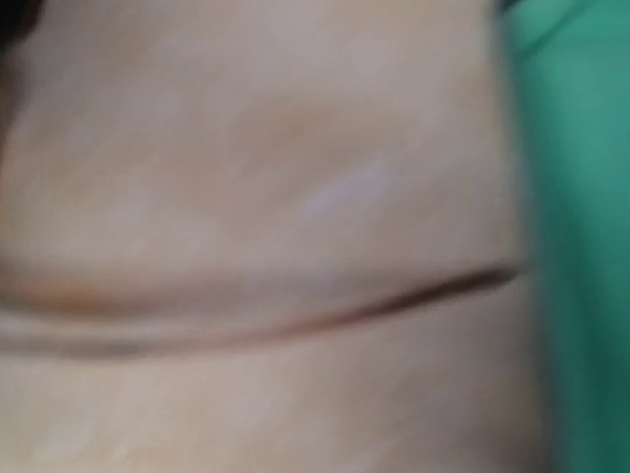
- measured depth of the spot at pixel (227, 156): 17.7 centimeters
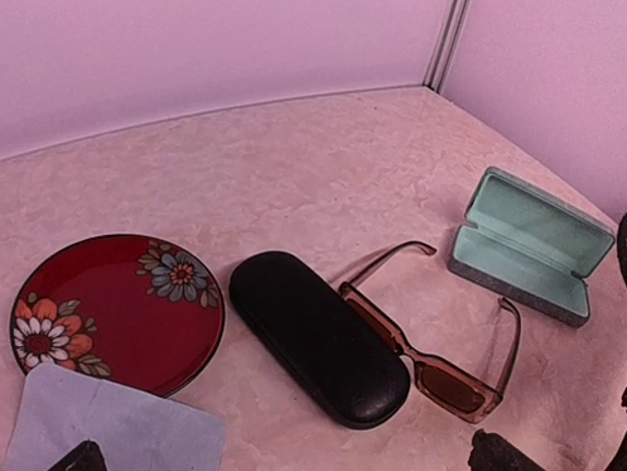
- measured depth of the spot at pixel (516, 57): 72.0 centimeters
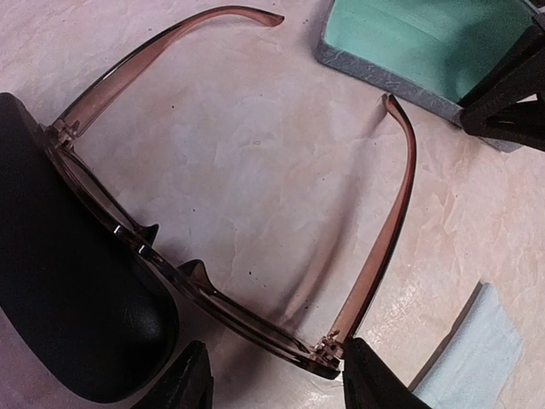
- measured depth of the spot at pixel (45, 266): 8.7 centimeters
